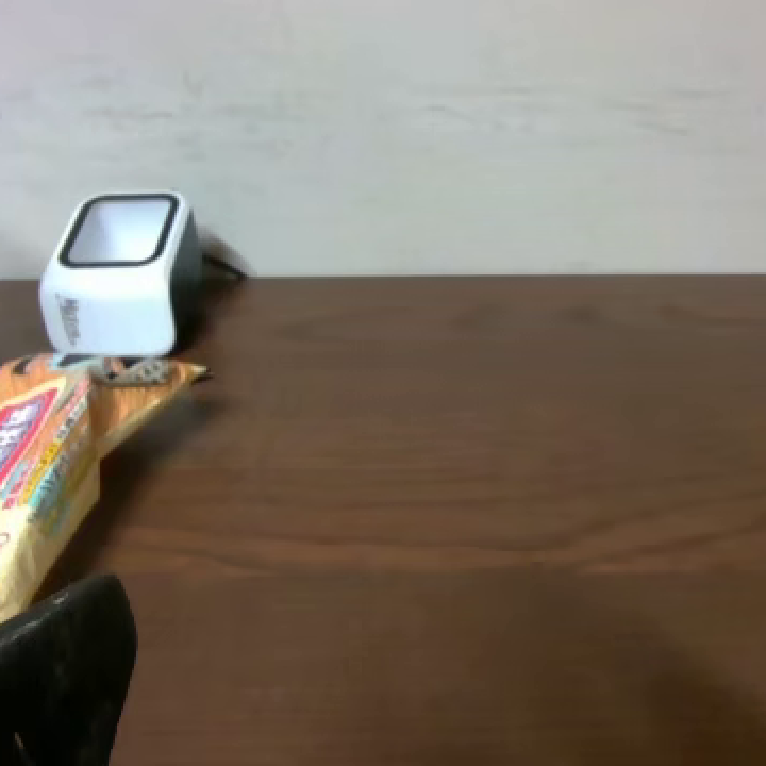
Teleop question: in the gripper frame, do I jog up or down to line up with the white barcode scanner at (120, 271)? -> It's down in the gripper's frame.
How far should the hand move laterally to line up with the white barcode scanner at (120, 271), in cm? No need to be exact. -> Something like 24 centimetres to the left.
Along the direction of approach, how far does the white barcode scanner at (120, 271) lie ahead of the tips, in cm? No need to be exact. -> The white barcode scanner at (120, 271): 38 centimetres.
